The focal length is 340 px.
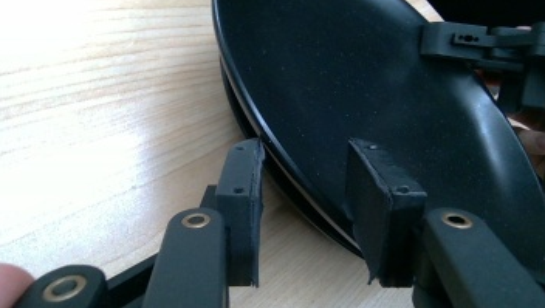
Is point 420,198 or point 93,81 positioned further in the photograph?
point 93,81

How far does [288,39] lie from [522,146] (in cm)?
17.2

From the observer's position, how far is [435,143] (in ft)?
0.721

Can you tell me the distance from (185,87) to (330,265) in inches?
4.61

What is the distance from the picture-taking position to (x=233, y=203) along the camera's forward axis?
0.076 metres

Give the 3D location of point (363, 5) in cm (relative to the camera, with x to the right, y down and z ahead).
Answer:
(6.6, -10.8, 24.1)

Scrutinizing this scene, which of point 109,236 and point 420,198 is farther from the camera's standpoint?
point 109,236

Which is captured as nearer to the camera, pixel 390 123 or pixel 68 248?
pixel 68 248

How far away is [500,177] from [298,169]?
175 mm

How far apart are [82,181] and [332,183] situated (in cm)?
10.7

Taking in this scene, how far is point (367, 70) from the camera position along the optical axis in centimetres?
22.7

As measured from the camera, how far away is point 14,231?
0.114 metres

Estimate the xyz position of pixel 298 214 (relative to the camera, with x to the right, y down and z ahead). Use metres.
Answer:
(0.013, 0.031, 0.172)

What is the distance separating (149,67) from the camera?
0.562ft

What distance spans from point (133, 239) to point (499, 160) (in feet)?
0.741

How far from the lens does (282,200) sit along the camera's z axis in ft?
0.562

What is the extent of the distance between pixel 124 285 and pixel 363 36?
22.2cm

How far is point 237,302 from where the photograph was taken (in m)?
0.138

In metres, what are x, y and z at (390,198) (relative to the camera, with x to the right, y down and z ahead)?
(0.027, 0.010, 0.076)

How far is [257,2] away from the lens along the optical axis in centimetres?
18.5

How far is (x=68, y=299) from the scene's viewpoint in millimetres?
54

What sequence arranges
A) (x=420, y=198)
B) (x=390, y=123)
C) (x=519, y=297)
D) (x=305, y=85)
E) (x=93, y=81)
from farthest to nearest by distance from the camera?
(x=390, y=123), (x=305, y=85), (x=93, y=81), (x=420, y=198), (x=519, y=297)

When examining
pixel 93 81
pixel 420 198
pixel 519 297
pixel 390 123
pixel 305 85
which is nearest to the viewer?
pixel 519 297
